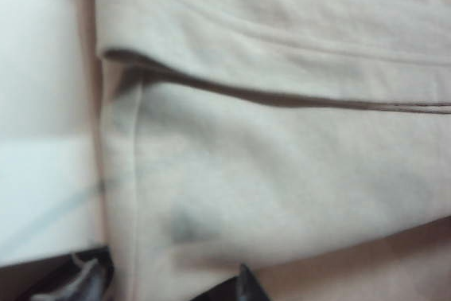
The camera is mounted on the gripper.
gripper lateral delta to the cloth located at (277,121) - 39mm right
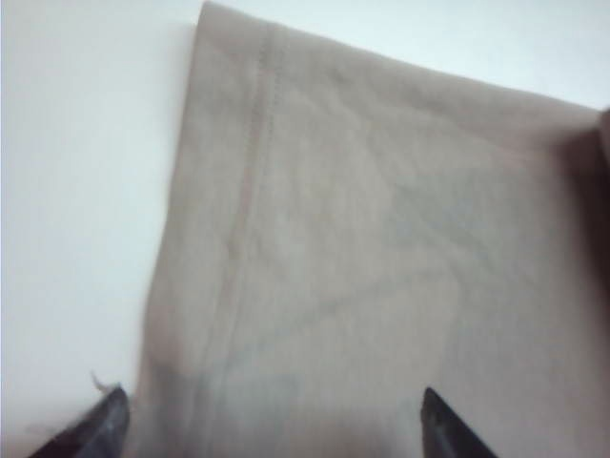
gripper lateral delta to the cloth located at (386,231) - 32mm right
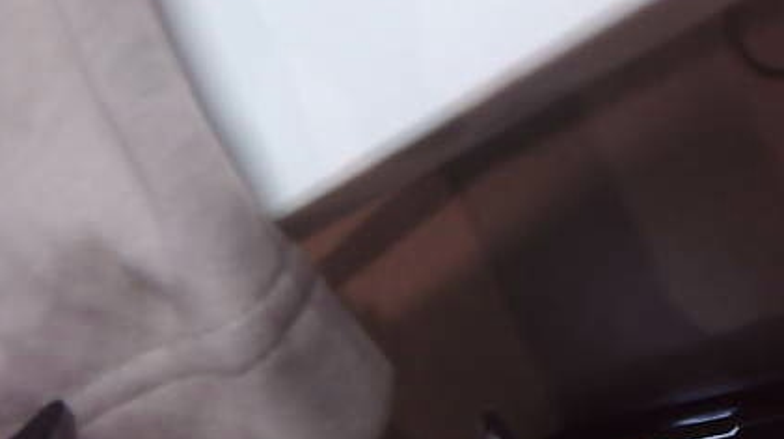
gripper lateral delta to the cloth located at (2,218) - 52mm left
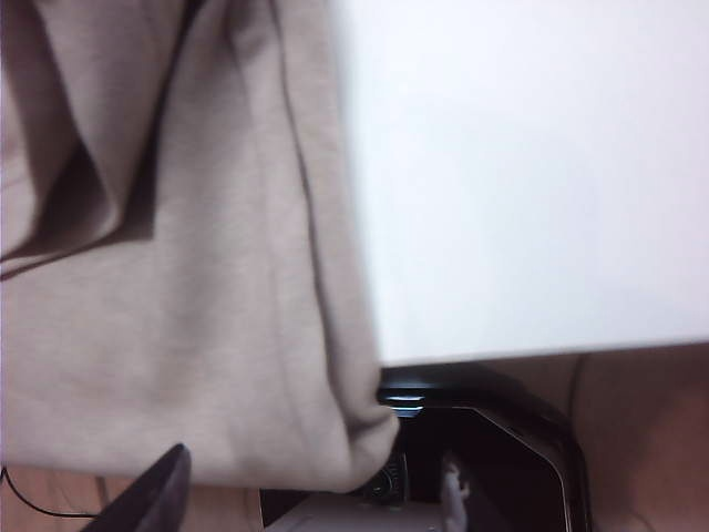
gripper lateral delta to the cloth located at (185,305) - 39mm left
